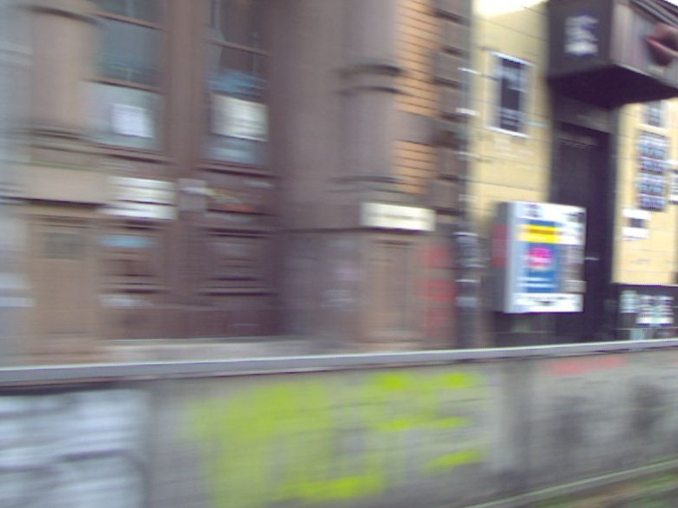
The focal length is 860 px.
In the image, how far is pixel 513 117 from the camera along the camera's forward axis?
8.60 meters

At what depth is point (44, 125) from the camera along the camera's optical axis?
17.4 feet

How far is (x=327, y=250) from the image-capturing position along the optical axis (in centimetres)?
715

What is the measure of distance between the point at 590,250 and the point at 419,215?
3521 mm

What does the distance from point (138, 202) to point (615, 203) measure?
5.55 m

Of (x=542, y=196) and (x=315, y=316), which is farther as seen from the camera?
(x=542, y=196)

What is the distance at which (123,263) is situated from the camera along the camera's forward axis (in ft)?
21.7

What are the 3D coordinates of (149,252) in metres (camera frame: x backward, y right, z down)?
(-6.74, -1.42, 0.00)

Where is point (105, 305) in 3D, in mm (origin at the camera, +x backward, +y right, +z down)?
(-5449, -1416, 313)

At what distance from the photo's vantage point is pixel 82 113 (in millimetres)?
6432

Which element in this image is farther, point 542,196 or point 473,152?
point 542,196

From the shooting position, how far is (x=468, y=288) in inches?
304

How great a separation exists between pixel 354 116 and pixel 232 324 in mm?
1915

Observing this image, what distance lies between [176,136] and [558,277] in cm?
380

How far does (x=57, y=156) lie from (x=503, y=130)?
4.67 metres

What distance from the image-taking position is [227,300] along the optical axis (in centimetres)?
718

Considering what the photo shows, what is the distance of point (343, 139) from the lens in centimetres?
721

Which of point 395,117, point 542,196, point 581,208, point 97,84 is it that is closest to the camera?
point 97,84

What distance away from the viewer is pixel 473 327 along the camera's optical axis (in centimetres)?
771

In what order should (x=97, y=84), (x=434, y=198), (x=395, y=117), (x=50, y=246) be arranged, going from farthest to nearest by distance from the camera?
(x=434, y=198) → (x=395, y=117) → (x=97, y=84) → (x=50, y=246)

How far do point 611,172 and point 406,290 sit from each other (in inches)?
154

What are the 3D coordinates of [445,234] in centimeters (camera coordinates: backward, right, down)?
(-776, 96, -16)

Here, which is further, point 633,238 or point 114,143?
point 633,238
